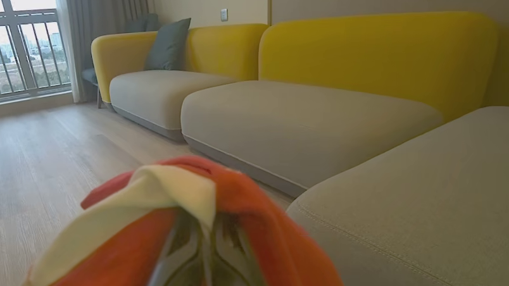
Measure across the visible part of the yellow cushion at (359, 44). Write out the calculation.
Real size ≈ 108.0 cm
Endpoints: (274, 25), (489, 73)
Size in pixels = √((489 − 274)² + (73 − 25)²) = 220 px
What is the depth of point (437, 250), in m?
0.439
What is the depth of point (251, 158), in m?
1.338
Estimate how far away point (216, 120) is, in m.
1.489
